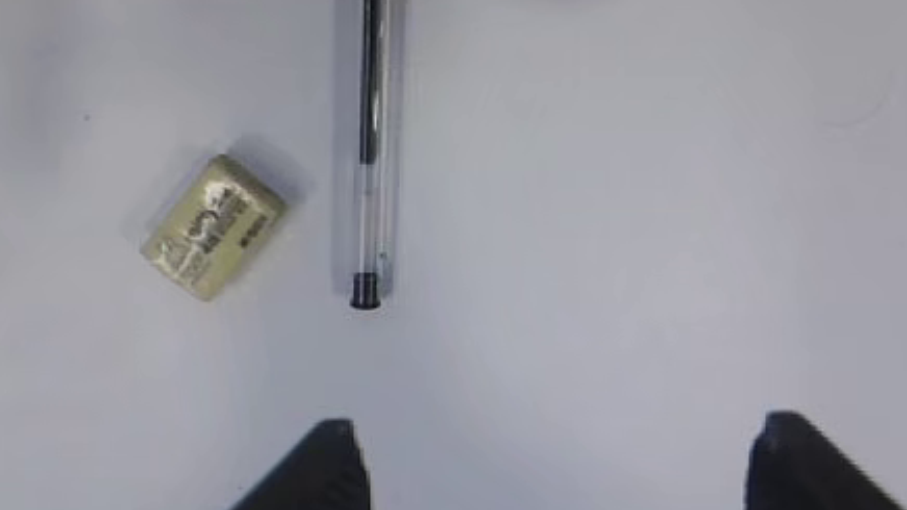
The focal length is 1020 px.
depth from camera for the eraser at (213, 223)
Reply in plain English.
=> The z-distance from the camera to the eraser at (213, 223) is 0.262 meters.
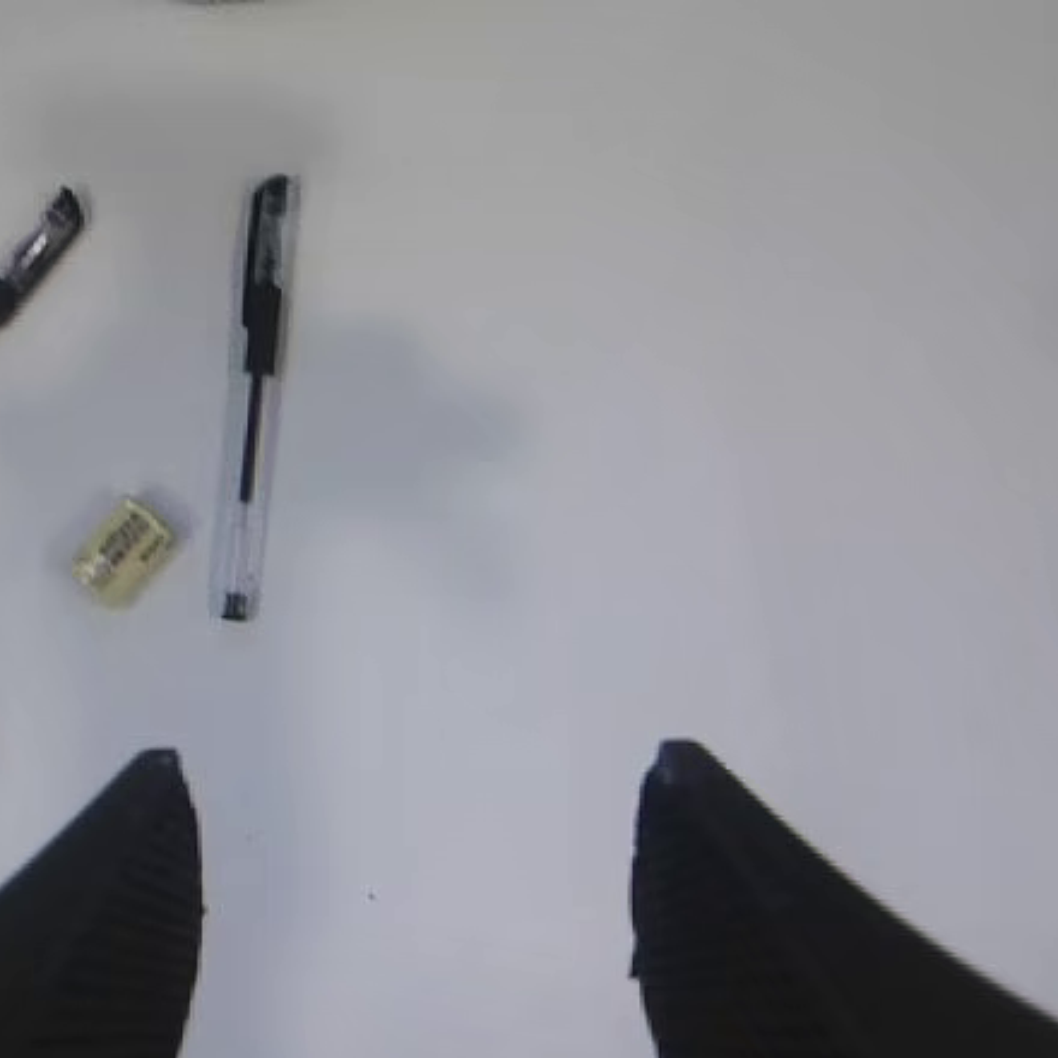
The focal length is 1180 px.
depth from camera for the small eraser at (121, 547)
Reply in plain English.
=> The z-distance from the camera to the small eraser at (121, 547) is 0.385 meters.
